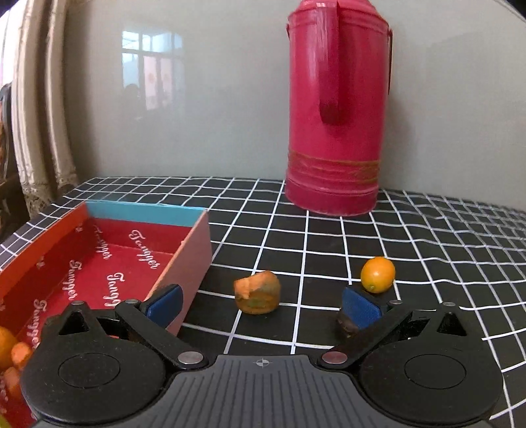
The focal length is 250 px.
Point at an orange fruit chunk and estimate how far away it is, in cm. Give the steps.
Position in the image: (257, 292)
Edge pixels: (235, 302), (281, 287)
Apparent size = sqrt((281 - 235)^2 + (302 - 287)^2) = 48 px
True size: about 3.5 cm
Depth = focal length * true size / apparent size = 250 * 3.5 / 48 = 18.2 cm
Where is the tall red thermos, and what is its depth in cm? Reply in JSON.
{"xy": [334, 108], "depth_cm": 24.1}
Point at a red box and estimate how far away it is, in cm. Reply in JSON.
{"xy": [194, 256], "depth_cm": 19.4}
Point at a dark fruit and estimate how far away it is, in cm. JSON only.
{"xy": [344, 324], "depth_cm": 15.6}
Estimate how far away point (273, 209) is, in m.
0.342
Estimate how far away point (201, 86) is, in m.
0.403
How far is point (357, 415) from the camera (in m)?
0.036
